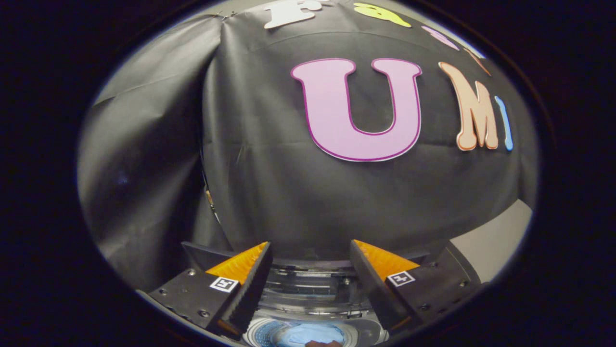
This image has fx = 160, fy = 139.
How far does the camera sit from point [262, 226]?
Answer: ~0.407 meters
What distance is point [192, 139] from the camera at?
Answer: ~0.276 meters
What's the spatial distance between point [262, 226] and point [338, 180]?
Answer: ~0.251 meters
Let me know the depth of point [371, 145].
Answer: ~0.339 meters
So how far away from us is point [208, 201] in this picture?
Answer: ~0.344 meters
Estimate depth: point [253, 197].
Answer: ~0.390 meters
